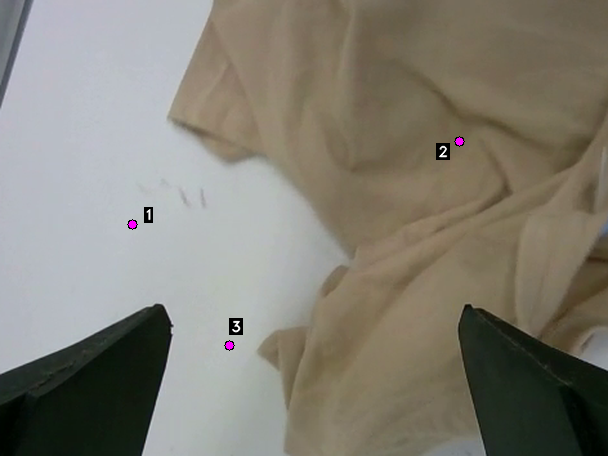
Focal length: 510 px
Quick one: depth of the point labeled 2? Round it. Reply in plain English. Around 12 in.
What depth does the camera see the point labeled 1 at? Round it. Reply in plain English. 17 in, roughly.
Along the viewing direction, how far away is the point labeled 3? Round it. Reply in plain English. It's about 15 in away.
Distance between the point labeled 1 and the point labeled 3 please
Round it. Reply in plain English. ~5 in
